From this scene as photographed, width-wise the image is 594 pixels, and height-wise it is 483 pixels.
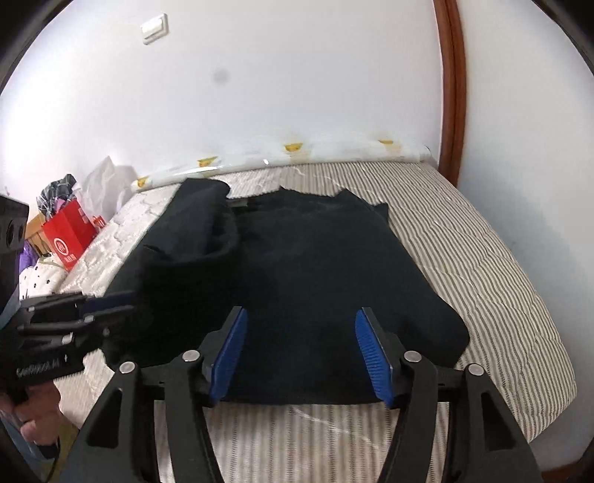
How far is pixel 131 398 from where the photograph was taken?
0.143ft

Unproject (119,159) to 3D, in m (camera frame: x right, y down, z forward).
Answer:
(-0.624, -0.315, 0.566)

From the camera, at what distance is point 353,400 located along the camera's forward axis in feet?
0.525

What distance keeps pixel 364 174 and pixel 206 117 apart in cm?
46.3

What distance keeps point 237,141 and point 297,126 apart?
17.5 cm

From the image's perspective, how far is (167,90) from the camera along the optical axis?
457 mm

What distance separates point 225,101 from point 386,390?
68.0cm

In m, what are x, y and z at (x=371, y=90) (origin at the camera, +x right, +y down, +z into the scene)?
(0.190, -0.426, 0.480)

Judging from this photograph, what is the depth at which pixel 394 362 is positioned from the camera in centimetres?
7.1

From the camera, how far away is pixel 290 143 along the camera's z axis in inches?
23.21

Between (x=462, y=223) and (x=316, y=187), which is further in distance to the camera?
(x=316, y=187)

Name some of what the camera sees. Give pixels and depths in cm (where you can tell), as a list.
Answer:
- brown wooden post (451, 93): 41.4 cm
- red bag (71, 229)
- garment (315, 260): 26.3 cm

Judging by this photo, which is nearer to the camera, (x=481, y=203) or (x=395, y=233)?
(x=395, y=233)

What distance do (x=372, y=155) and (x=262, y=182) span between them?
0.285 m

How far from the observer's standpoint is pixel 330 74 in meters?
0.465

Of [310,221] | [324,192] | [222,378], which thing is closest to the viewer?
[222,378]

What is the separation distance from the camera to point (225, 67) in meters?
0.441

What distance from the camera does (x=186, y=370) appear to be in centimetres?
6.1
